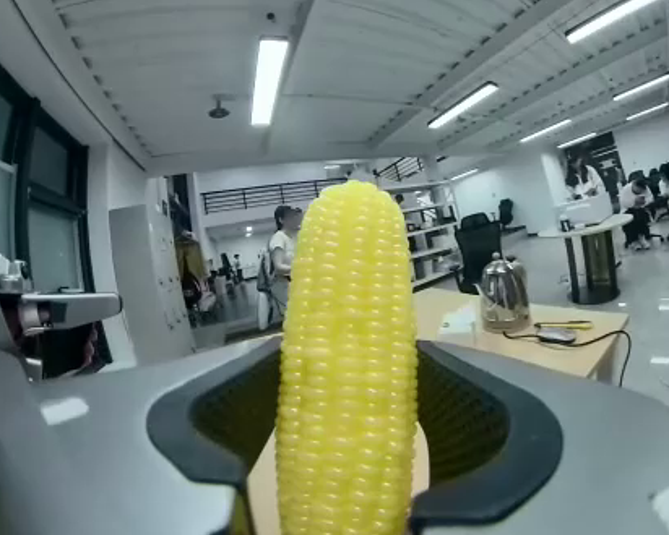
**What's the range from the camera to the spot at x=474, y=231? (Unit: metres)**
roughly 2.340 metres

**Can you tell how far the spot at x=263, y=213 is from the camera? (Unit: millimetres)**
roughly 4978 millimetres

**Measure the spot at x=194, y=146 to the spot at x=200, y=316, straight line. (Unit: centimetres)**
roughly 251.9 centimetres

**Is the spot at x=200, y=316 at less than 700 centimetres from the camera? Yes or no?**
yes

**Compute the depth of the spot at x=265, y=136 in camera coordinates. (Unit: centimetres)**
roughly 307.8 centimetres

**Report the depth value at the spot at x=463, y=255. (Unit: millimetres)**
roughly 2471 millimetres

